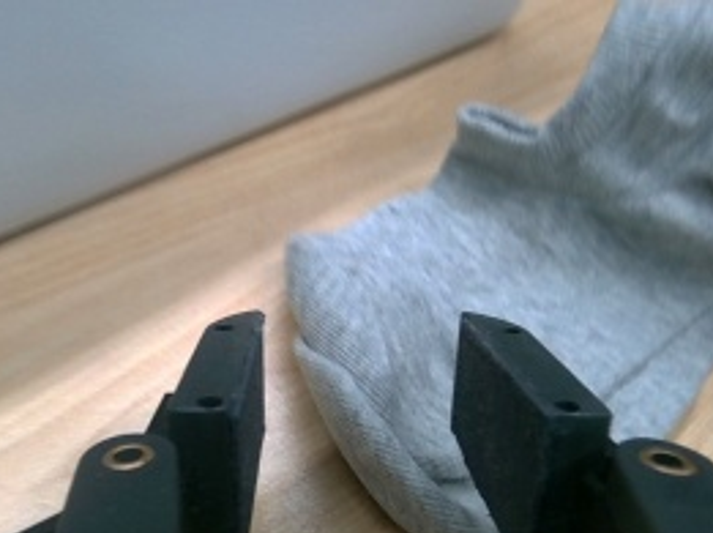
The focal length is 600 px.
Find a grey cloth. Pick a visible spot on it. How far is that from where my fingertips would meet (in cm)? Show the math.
Where the fingertips would meet: pixel (354, 367), depth ≈ 11.4 cm
Grey cloth: pixel (602, 225), depth ≈ 15.3 cm
Forward = object depth - fingertip depth = 15.3 - 11.4 = 3.9 cm
Right of the fingertips ≈ 6.8 cm
Down from the fingertips ≈ -3.4 cm
Distance = √(forward² + right² + down²) = √(3.9² + 6.8² + (-3.4)²) = 8.5 cm
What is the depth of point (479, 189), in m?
0.165
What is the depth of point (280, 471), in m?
0.122
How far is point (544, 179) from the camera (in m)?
0.154
